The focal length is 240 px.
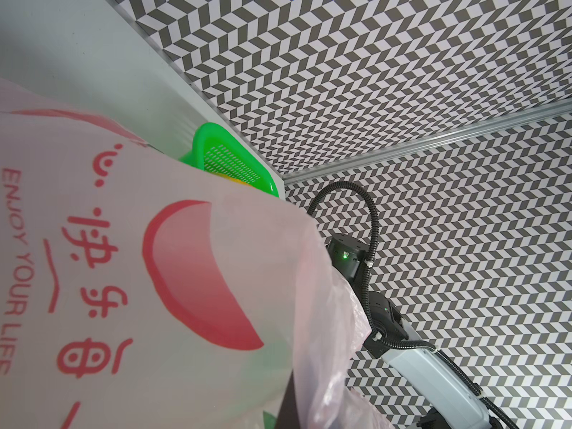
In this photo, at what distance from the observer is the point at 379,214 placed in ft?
2.664

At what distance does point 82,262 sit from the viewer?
99 mm

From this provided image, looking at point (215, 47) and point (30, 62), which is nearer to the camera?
point (30, 62)

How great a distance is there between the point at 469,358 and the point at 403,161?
0.598 meters

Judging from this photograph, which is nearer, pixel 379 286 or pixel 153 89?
pixel 153 89

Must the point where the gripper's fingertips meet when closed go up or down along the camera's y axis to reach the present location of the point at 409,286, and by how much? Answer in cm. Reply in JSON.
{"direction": "down", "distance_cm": 15.6}

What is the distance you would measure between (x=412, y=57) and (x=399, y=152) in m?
0.342

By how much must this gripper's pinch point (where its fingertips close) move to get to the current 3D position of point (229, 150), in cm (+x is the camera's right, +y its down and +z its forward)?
(-9.8, -15.7, 33.7)

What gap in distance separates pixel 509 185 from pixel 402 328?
2.164 feet

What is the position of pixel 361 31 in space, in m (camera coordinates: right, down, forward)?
(0.142, -0.314, 0.465)

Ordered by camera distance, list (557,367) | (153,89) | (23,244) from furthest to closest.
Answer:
1. (557,367)
2. (153,89)
3. (23,244)

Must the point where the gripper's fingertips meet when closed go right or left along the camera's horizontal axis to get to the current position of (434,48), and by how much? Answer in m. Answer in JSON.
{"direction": "right", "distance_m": 0.298}

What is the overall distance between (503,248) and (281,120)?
71.9cm

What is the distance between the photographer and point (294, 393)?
0.225ft

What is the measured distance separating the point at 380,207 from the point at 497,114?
0.412 meters

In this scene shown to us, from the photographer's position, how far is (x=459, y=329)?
0.657 m

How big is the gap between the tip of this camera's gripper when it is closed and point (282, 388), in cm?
1.4

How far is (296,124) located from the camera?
687mm

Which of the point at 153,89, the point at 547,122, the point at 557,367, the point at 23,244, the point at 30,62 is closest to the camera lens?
the point at 23,244

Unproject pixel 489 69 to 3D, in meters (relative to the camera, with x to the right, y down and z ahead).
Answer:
(0.471, -0.313, 0.555)

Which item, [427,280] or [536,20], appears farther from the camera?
[427,280]

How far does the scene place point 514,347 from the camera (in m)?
0.601

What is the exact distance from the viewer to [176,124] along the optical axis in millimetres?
453

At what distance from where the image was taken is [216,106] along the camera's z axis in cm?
60.4

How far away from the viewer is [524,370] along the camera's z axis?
22.85 inches

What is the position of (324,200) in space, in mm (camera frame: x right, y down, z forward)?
(150, -46, 900)

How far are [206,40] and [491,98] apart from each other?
71.3 centimetres
